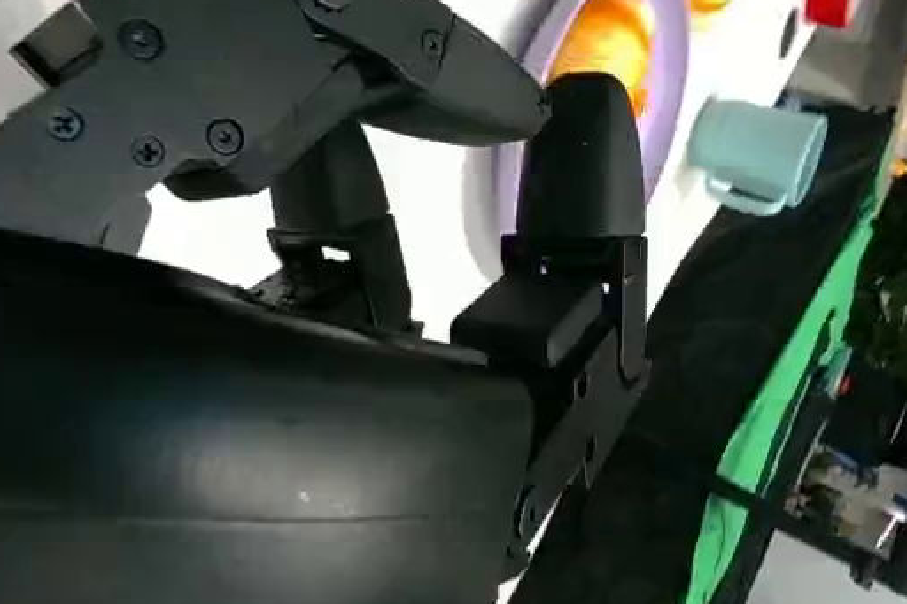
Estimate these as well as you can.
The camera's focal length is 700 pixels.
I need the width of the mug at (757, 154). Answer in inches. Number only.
4.4
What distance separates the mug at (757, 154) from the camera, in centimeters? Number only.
56.6
